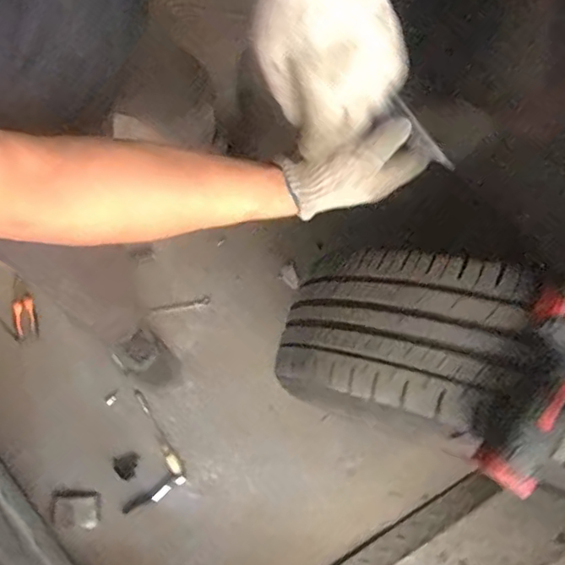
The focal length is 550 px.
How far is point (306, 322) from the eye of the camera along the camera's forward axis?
725 millimetres

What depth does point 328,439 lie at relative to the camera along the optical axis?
4.149 ft

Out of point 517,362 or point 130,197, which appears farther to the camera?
point 517,362

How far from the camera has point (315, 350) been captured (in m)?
0.696

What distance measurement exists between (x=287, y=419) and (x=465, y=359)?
2.483 ft

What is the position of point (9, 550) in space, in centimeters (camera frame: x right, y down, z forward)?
(-48.6, 47.7, 96.4)

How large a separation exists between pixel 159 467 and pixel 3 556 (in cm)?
32.4

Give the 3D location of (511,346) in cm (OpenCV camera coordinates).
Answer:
(22.4, 6.3, 55.4)

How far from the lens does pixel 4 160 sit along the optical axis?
0.331 metres

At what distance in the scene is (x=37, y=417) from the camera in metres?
1.188

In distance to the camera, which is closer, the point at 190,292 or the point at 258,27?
the point at 258,27

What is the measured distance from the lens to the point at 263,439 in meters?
1.235

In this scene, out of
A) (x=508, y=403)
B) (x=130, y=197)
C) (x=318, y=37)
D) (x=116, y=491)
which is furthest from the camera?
(x=116, y=491)

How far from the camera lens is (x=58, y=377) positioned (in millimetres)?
1229

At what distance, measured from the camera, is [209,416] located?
3.979 feet

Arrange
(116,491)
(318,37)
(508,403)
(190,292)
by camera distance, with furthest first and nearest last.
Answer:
(190,292)
(116,491)
(508,403)
(318,37)

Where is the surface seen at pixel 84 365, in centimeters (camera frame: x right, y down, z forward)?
(-46.3, 19.3, 126.1)

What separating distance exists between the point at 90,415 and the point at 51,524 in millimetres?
228

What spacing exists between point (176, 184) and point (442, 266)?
339 millimetres

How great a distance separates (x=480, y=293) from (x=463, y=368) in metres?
0.083

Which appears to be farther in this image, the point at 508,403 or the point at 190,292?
the point at 190,292

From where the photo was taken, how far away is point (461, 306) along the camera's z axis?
60.0cm

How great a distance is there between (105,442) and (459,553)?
0.769 meters
